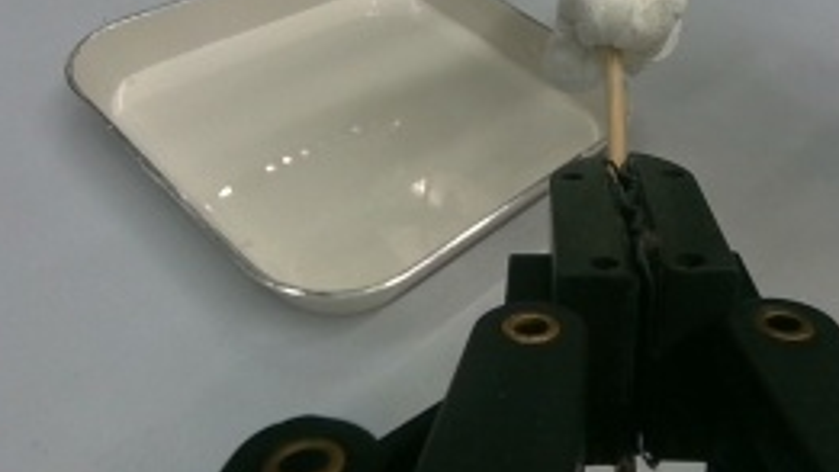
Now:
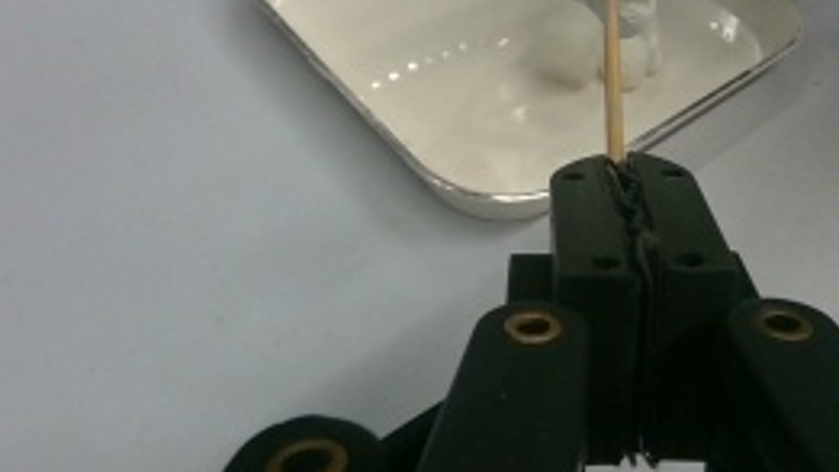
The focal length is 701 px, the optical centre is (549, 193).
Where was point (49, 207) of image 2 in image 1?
out of view
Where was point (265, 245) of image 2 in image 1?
[91, 364]
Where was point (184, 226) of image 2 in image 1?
out of view
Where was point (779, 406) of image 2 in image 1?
on the gripper
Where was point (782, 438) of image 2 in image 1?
on the gripper
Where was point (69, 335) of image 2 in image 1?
out of view
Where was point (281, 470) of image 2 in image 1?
on the gripper
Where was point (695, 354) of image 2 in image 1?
on the gripper
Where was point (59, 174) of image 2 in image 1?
out of view
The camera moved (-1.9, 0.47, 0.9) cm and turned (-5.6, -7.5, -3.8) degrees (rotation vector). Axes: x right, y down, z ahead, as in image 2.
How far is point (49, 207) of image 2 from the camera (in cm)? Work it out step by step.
Match in image 1: out of view, so can't triangulate
Depth ≈ 18.2 cm
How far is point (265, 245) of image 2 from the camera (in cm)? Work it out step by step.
Match in image 1: (91, 364)
Lens distortion: small
With the camera's turn undone = (91, 364) rotated by (5.6, 7.5, 3.8) degrees = (211, 258)
Shift in x = 211 − 265 = -54 px
Pixels from centre = 211 − 549 = -338 px
Depth = (focal length × move right − pixels from centre × move ahead) ÷ shift = (701 × (-1.9) − (-338) × 0.9) ÷ (-54) = (-1331.9 − (-304.2)) ÷ (-54) = -1027.7 ÷ (-54) = 19.0 cm
